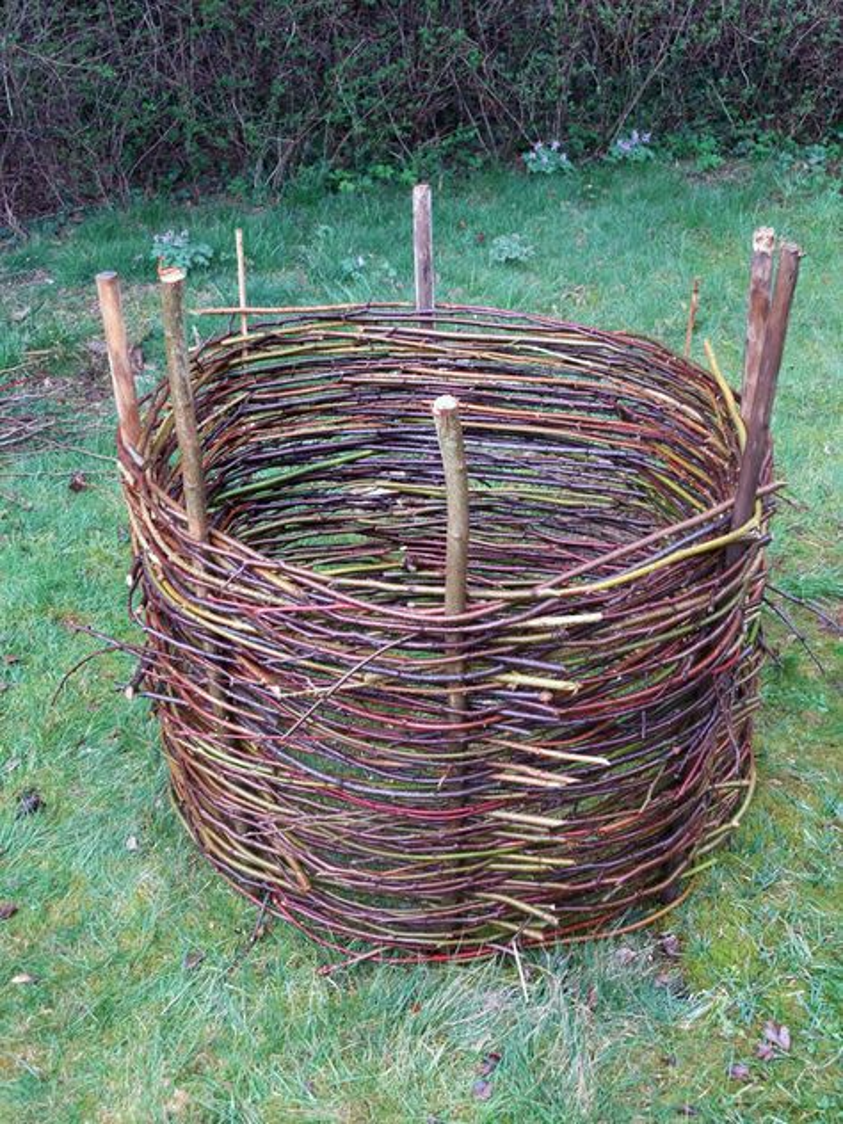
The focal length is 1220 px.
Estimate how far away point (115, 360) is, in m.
2.502
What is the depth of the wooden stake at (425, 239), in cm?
328.1
